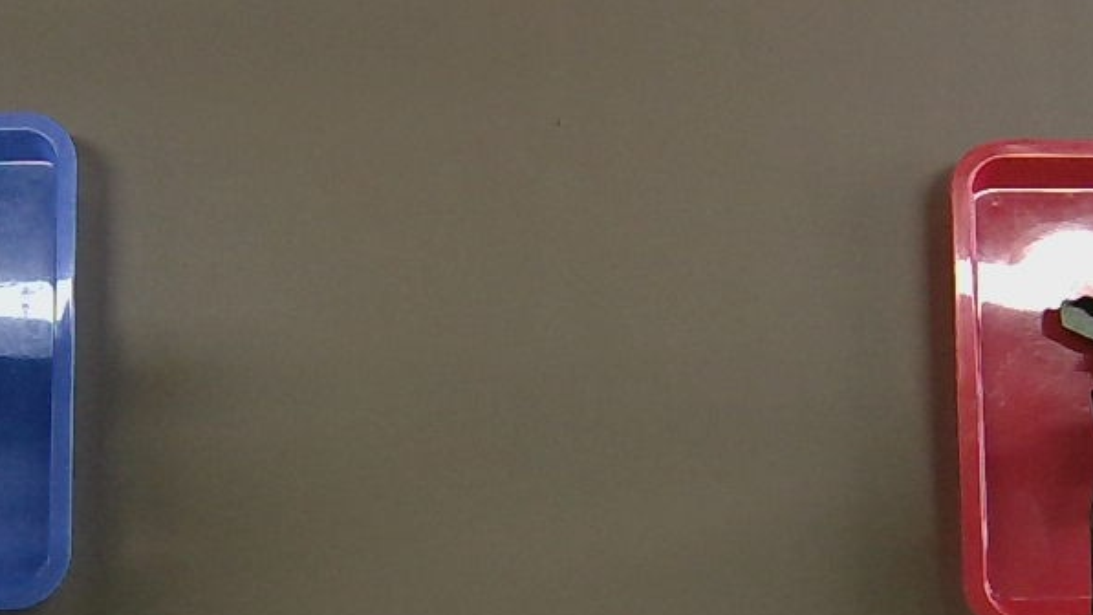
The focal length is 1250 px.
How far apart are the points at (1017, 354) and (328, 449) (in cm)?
47.3
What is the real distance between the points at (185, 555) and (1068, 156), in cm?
65.4
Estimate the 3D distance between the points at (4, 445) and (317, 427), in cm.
21.1
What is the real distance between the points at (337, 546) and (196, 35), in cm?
37.4
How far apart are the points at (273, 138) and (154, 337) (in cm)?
16.2
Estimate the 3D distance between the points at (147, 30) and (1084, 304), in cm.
67.9
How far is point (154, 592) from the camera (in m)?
0.845
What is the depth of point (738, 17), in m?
0.888
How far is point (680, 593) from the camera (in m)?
0.843
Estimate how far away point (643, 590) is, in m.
0.842
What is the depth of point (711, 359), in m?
0.862
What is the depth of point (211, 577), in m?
0.847
